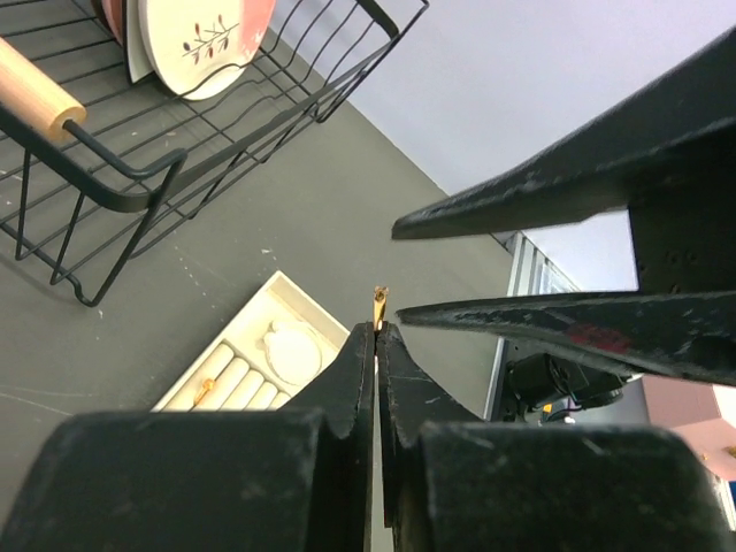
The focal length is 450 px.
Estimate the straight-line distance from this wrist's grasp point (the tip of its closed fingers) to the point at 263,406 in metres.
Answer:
0.242

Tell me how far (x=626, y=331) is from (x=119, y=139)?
440mm

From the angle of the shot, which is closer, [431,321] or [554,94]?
[431,321]

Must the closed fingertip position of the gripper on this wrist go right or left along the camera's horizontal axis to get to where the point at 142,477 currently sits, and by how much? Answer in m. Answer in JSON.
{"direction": "left", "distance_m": 0.017}

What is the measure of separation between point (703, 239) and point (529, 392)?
0.466 metres

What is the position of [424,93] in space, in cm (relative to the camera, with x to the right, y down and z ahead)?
(7.7, -27.8, 67.9)

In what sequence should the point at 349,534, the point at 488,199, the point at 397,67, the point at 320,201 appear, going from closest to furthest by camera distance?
the point at 349,534 < the point at 488,199 < the point at 320,201 < the point at 397,67

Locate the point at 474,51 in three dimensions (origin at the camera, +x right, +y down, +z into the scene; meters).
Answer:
(0.140, -0.314, 0.622)

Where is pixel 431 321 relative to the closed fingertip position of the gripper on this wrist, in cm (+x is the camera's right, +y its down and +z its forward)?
(1.5, -0.6, -2.1)

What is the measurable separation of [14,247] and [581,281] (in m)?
0.825

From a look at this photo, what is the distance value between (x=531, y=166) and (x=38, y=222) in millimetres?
366

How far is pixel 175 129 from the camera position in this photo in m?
0.446

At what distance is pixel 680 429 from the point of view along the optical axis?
71.5 centimetres

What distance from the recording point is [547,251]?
2.669 feet

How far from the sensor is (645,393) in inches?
30.72

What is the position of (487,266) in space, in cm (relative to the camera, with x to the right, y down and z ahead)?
(17.3, -1.6, 68.8)

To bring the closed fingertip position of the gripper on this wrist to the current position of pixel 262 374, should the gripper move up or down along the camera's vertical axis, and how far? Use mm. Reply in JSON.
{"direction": "down", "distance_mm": 61}

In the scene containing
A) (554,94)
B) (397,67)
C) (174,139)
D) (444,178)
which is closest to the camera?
(174,139)

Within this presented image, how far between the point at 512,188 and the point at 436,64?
0.608m

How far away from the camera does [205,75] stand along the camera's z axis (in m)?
0.478

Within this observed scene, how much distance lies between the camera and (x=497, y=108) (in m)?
0.662

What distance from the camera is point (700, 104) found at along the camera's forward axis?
3.47 inches

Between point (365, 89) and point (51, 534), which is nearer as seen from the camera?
point (51, 534)

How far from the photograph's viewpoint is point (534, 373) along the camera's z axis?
0.541 meters

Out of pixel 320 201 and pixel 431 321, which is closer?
pixel 431 321

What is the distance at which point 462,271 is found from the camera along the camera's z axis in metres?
0.642

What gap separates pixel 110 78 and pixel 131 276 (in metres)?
0.207
